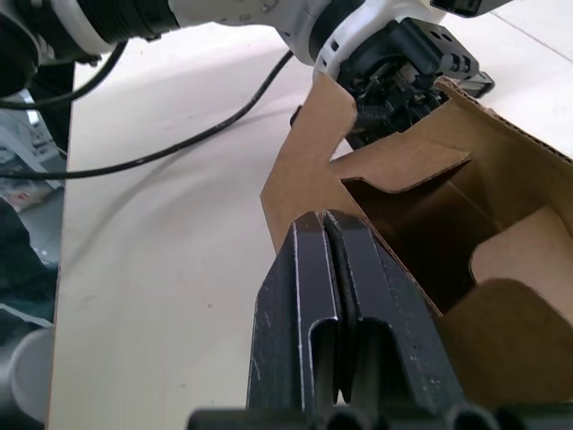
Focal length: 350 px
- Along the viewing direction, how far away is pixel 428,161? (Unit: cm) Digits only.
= 11.9
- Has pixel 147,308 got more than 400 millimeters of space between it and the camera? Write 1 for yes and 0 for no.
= 0
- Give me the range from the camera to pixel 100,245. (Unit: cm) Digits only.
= 21.9
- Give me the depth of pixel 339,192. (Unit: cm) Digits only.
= 10.4
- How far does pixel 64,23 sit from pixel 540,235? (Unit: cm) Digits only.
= 22.9
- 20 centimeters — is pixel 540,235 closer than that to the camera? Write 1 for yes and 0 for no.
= 1
